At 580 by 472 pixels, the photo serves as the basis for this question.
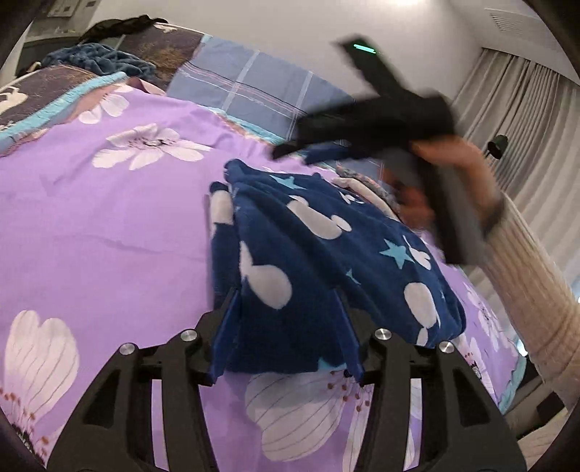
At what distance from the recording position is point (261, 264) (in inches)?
5.84

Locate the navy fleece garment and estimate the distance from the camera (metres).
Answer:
(326, 261), 0.178 metres

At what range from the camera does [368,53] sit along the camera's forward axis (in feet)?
0.380

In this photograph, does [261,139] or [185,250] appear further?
[261,139]

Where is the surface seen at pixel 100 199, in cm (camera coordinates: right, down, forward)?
(-20.7, -4.2, 18.2)

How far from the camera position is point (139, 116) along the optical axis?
0.387 metres

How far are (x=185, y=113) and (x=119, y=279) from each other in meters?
0.547

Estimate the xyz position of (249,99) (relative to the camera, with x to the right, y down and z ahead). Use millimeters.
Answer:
(-163, -586, 824)

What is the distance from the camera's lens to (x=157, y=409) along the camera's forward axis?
0.273ft

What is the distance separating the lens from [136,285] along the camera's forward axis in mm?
139

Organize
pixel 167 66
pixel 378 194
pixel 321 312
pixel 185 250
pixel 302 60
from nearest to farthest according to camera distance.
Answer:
pixel 321 312 < pixel 185 250 < pixel 378 194 < pixel 167 66 < pixel 302 60

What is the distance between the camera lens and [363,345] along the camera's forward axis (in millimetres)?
74

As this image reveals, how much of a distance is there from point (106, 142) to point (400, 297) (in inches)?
18.88

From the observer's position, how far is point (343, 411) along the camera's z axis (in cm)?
13.4

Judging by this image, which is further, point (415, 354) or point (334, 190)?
point (334, 190)

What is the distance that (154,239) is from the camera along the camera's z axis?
7.02 inches

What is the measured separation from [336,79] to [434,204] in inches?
51.39

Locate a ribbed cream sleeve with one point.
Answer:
(529, 291)

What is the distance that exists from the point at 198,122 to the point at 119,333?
58.7 cm
